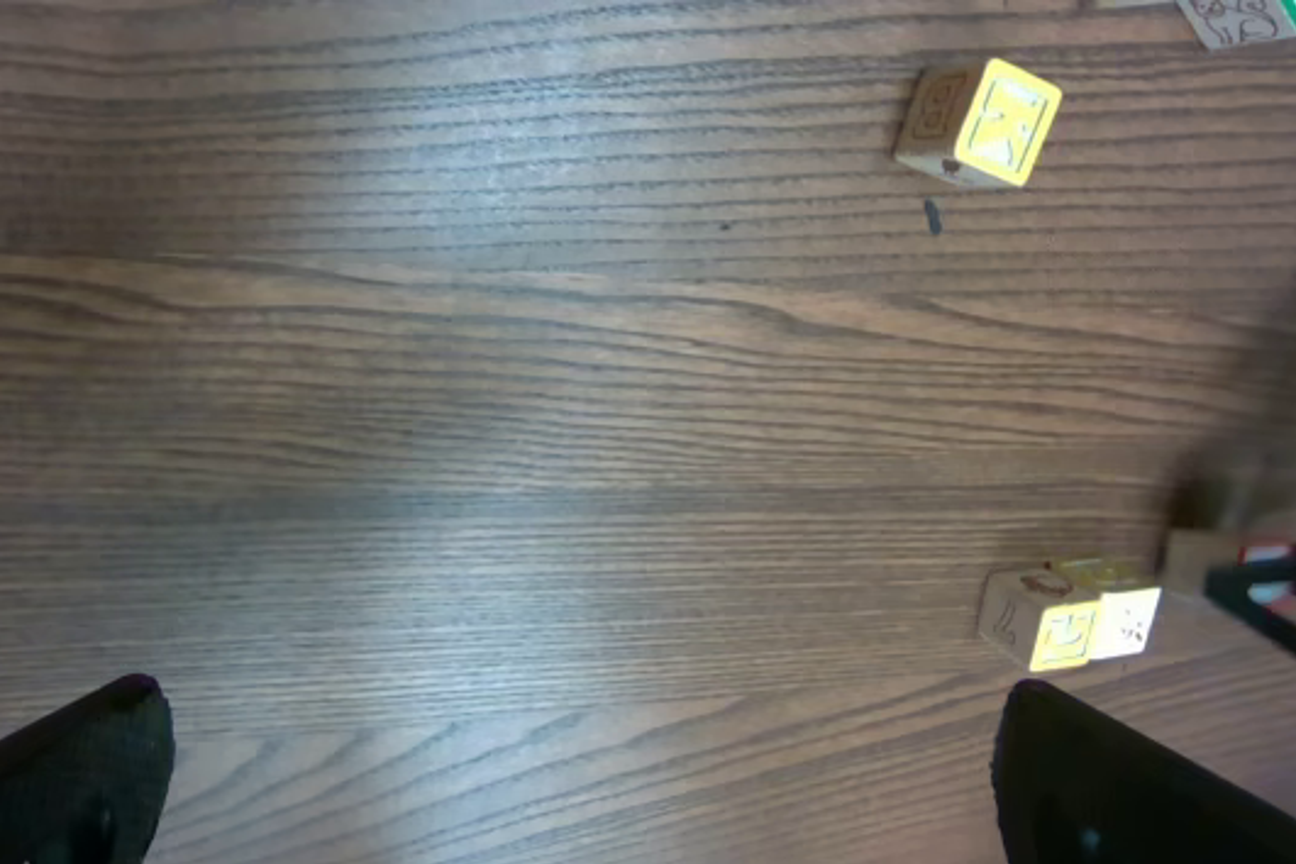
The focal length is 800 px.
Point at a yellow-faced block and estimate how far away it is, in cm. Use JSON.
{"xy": [984, 108], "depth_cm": 23.4}
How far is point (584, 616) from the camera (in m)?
0.290
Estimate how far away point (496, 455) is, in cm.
26.2
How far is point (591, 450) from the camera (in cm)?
27.0
